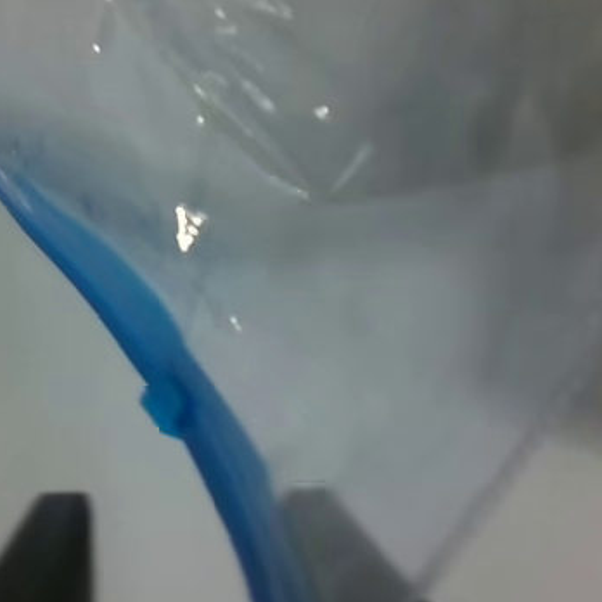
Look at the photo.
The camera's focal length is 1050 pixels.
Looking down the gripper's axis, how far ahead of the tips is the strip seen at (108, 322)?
It's 4.2 in.
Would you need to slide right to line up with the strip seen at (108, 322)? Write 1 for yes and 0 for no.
0
